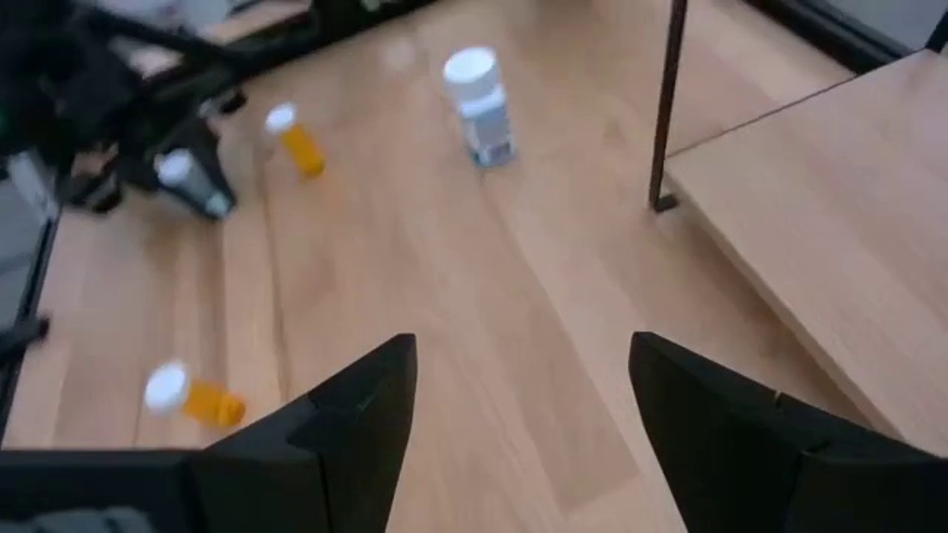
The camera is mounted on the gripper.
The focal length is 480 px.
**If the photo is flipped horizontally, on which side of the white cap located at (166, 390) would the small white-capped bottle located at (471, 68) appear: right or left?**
left

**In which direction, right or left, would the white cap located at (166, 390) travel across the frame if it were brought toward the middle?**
right

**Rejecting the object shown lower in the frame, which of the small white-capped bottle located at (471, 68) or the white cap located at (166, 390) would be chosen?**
the small white-capped bottle

